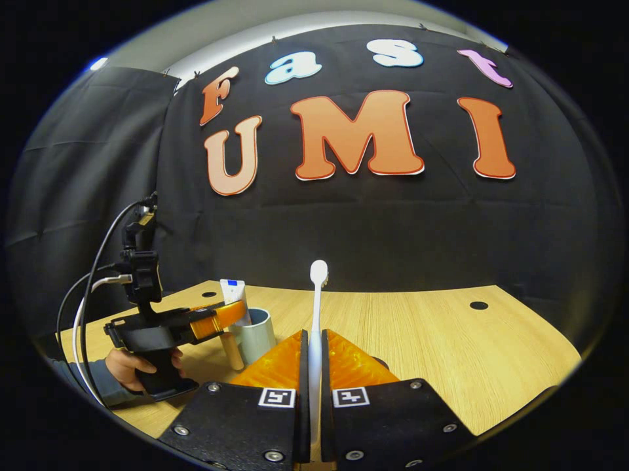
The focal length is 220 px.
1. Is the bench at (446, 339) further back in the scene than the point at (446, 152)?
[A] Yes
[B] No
[B]
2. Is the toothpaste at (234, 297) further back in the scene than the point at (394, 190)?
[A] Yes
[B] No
[B]
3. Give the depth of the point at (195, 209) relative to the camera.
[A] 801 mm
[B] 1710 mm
[A]
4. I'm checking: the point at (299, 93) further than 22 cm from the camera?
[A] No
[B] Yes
[B]
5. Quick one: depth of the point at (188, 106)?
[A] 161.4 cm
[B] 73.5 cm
[B]
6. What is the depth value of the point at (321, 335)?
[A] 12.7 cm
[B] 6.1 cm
[A]
